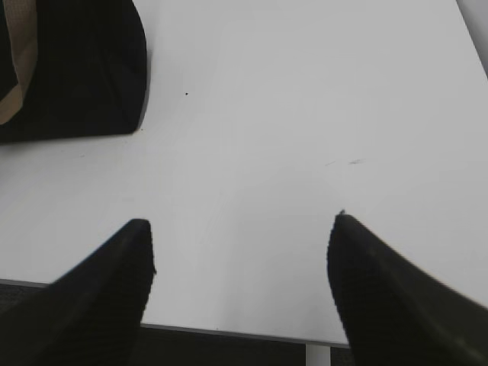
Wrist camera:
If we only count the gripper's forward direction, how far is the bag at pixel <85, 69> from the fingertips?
276 mm
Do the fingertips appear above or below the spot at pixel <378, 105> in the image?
below
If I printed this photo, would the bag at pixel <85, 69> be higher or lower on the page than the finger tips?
higher
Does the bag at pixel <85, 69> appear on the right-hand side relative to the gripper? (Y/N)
N
